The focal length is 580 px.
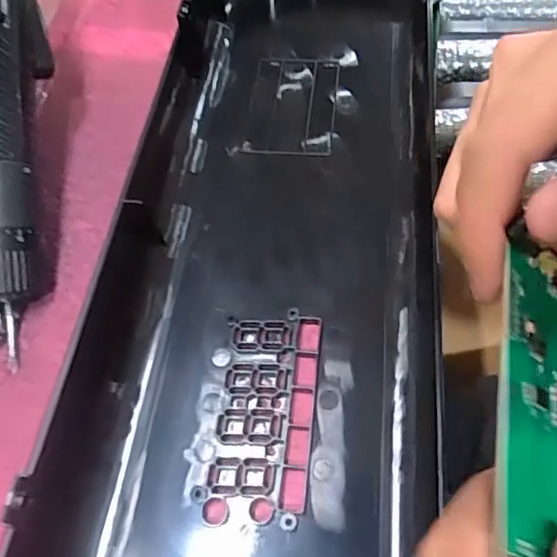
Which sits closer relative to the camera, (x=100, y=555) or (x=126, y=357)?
(x=100, y=555)

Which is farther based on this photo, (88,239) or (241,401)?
(88,239)

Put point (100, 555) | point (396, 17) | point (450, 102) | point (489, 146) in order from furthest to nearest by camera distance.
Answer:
1. point (450, 102)
2. point (396, 17)
3. point (100, 555)
4. point (489, 146)

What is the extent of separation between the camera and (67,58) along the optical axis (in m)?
0.365

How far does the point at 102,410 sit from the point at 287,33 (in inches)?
10.13

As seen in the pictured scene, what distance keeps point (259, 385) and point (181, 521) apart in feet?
0.189

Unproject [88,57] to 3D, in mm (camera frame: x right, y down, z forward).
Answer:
(-122, -143, 365)

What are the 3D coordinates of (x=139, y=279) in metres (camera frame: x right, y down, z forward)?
(-0.065, -0.001, 0.278)

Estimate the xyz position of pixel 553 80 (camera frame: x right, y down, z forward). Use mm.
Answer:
(78, -56, 154)

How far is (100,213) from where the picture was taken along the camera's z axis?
1.017 ft

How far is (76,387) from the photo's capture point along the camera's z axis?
0.252 metres

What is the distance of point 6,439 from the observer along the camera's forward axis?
26.0 centimetres

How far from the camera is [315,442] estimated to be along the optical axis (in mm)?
244

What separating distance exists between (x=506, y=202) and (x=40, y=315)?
0.222 meters

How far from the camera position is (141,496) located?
0.240 meters

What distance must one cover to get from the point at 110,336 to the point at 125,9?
0.811 feet

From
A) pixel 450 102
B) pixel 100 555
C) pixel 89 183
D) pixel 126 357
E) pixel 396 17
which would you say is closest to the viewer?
pixel 100 555

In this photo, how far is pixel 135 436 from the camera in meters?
0.250

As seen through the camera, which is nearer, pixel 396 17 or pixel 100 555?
pixel 100 555

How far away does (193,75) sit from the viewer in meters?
0.339

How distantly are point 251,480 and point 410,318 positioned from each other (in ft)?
0.309

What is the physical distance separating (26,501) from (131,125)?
209 mm

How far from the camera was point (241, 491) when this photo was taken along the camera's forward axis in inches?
9.25
